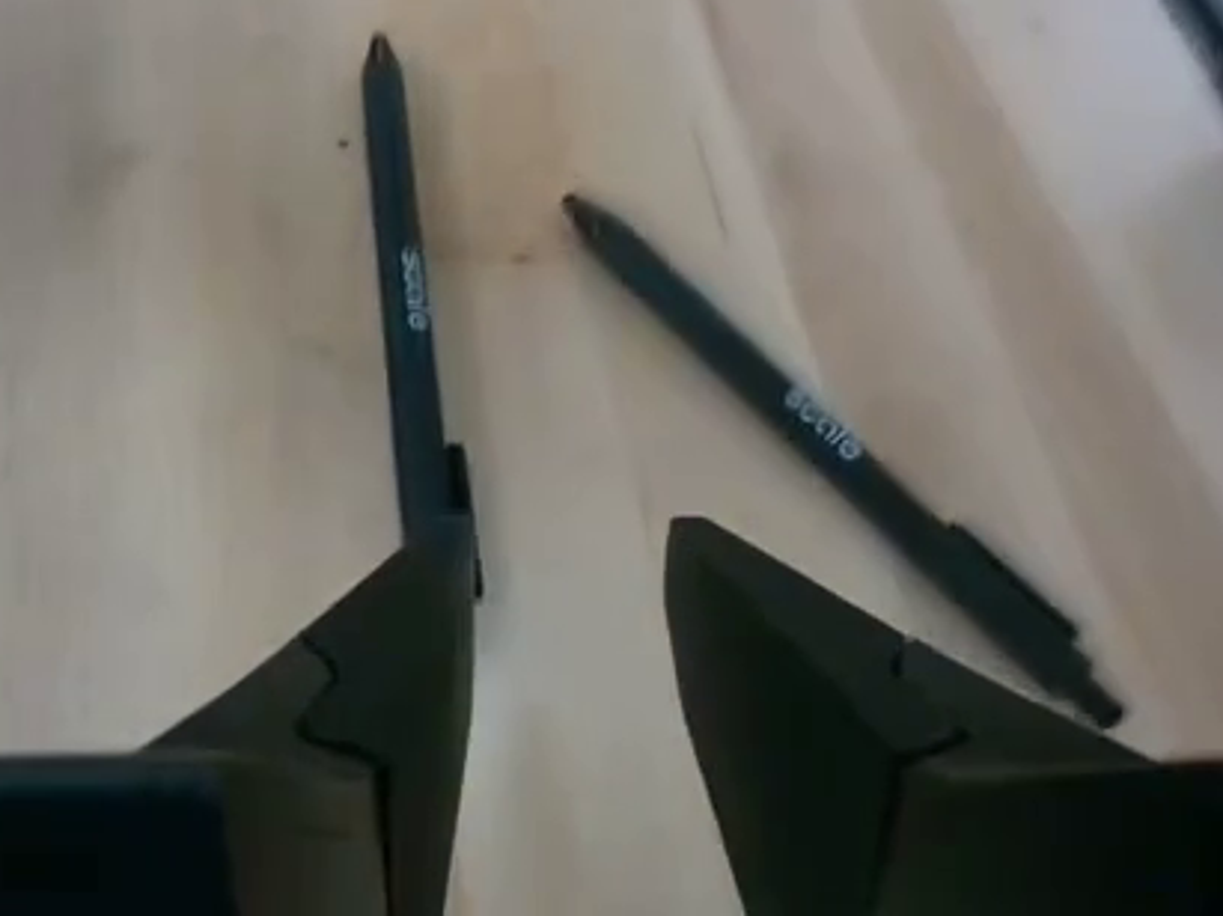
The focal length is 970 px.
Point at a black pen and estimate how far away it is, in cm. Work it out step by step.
Position in the image: (1025, 623)
Opposite edges: (567, 213), (1122, 713)
Size in pixels = √((1122 - 567)² + (713 - 213)²) = 747 px
Actual size ≈ 14.4 cm
Depth = focal length · actual size / size in pixels = 970 · 14.4 / 747 = 18.7 cm
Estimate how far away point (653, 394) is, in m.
0.20
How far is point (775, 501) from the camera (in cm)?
19.1
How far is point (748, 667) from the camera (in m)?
0.08
